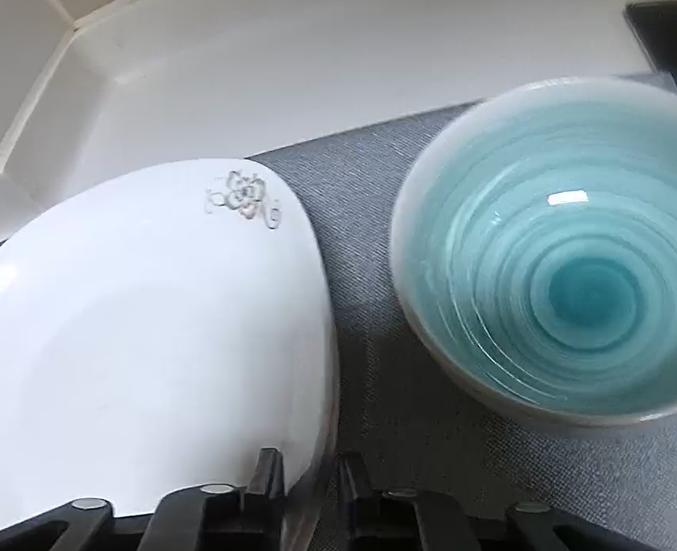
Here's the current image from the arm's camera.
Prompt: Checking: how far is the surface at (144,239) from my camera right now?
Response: 25.9 cm

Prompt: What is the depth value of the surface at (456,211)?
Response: 19.5 cm

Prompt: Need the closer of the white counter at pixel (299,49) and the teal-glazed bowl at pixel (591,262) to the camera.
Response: the teal-glazed bowl

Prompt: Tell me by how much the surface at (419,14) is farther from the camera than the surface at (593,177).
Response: 13.2 cm

